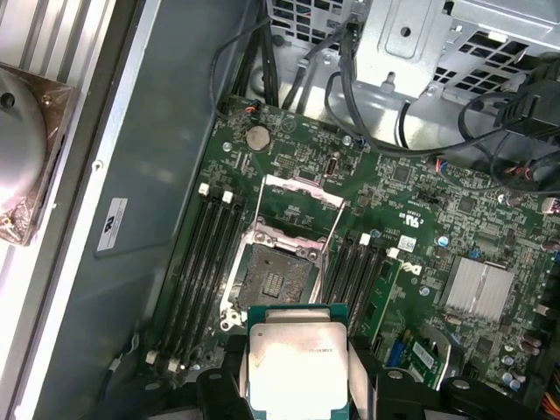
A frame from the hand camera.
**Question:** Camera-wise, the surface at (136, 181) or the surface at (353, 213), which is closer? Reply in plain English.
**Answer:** The surface at (136, 181) is closest.

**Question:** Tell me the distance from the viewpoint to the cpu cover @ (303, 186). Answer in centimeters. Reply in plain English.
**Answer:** 29.1 cm, roughly.

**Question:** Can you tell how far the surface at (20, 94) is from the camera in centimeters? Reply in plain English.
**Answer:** Looks like 30.6 cm.

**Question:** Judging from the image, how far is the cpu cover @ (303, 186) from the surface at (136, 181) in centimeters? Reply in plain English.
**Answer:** About 13.7 cm apart.

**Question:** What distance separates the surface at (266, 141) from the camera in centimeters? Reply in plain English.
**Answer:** The depth is 28.8 cm.

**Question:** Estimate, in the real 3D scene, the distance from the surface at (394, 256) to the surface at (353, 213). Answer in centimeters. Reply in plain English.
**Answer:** I get 4.8 cm.

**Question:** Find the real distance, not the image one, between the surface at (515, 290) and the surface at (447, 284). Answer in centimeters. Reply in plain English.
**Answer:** ~5.7 cm

